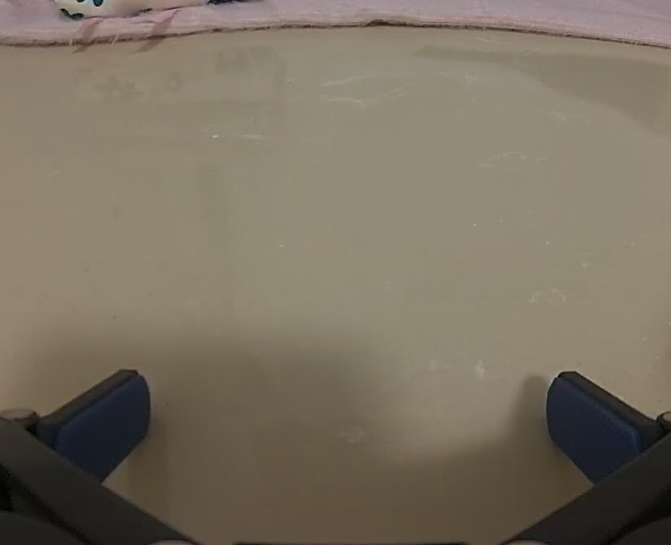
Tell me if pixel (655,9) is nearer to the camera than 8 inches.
No

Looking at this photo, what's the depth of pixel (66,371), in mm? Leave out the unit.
168

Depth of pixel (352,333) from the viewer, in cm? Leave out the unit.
18.1

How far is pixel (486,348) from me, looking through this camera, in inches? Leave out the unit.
6.9

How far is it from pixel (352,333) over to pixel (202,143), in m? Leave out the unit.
0.130

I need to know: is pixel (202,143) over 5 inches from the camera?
Yes

